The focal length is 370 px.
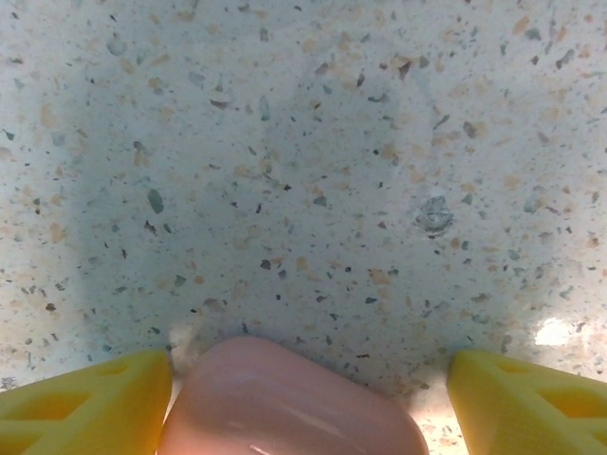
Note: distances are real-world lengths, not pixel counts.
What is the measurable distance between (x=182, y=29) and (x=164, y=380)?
0.264ft

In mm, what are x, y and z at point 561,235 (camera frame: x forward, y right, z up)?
(82, 57, -1)

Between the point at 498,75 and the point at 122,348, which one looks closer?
the point at 498,75

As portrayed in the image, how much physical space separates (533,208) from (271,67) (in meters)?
0.07

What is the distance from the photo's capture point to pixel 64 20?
7.8 centimetres

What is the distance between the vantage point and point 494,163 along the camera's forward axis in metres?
0.08

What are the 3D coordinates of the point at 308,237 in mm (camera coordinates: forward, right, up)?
(86, 1, -1)

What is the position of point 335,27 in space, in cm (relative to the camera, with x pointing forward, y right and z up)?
(7.5, 0.6, 4.2)

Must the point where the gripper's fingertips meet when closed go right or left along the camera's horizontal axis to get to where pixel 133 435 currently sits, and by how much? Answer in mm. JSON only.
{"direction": "left", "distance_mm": 37}

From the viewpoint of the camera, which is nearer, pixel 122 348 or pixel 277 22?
pixel 277 22

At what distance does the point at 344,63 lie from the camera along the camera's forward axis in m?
0.08

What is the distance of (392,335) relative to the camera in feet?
0.30

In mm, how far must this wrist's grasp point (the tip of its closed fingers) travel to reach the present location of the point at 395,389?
23

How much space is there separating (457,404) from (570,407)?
25 millimetres

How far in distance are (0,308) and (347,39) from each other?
0.353ft

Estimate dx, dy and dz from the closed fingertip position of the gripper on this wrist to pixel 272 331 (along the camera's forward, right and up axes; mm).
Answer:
(-1, -9, 10)

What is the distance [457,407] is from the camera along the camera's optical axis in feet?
0.30

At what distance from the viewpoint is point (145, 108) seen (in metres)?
0.08

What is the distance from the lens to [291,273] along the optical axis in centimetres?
8.8

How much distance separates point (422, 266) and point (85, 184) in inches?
3.18

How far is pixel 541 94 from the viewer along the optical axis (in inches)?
2.98

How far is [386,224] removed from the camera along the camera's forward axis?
8.4 cm

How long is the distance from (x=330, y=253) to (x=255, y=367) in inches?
1.20
